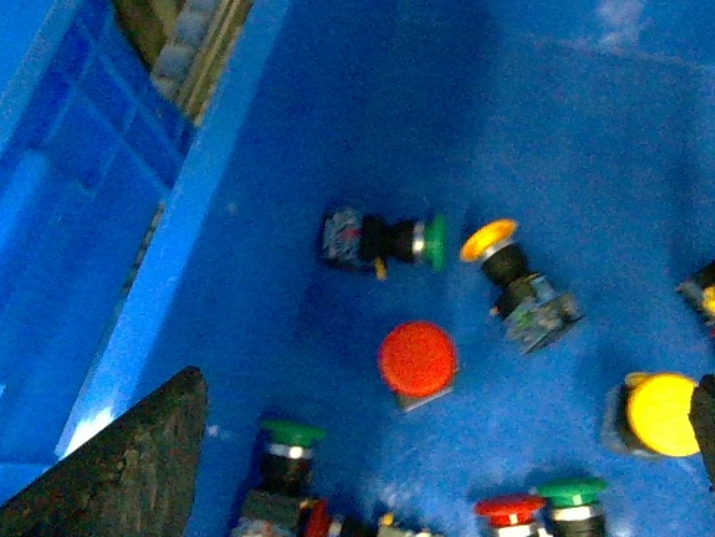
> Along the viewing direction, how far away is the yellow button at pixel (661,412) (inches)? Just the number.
11.0
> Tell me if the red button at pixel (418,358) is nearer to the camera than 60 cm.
yes
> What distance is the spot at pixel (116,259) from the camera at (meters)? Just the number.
0.367
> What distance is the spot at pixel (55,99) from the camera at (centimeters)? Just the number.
28.5
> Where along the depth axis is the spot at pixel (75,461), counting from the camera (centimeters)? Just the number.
7.6
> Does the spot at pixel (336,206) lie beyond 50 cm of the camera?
no
